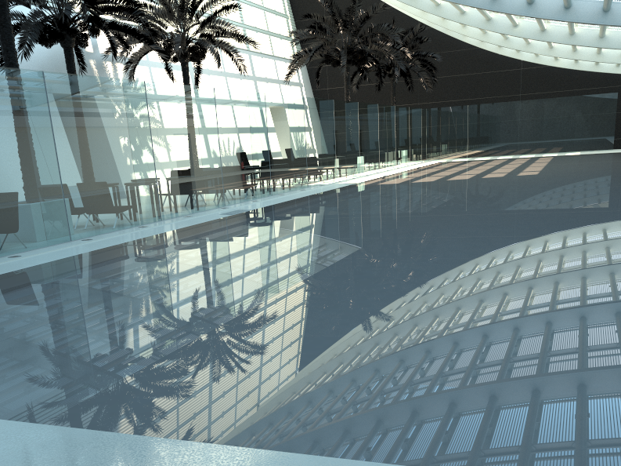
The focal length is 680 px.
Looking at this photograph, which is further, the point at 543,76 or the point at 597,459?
the point at 543,76

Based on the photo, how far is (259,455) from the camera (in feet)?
9.78

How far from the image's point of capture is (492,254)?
316 inches

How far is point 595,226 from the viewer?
386 inches

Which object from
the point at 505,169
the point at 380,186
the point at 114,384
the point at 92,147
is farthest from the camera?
the point at 505,169

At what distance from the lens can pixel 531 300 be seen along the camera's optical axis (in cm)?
568

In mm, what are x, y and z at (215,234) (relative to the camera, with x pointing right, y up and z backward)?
(-1607, -25, -11782)

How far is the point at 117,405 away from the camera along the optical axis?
3.74 meters

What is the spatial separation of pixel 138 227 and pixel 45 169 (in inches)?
94.5

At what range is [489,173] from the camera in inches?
942

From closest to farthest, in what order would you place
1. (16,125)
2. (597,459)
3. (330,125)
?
1. (597,459)
2. (16,125)
3. (330,125)

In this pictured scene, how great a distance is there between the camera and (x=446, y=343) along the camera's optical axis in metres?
4.61

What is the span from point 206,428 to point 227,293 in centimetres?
341

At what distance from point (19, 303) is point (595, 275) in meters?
5.62

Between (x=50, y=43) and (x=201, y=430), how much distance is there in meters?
17.6

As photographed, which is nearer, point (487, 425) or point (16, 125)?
point (487, 425)

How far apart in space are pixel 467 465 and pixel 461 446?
0.19 m

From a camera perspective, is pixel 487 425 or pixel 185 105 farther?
pixel 185 105

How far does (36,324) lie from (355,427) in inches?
147

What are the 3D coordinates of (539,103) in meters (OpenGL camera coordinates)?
(11.48, 6.28, -36.80)

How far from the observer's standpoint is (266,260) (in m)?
8.60

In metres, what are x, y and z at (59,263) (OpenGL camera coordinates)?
(-3.49, -0.41, -9.53)

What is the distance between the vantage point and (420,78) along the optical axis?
36.4m
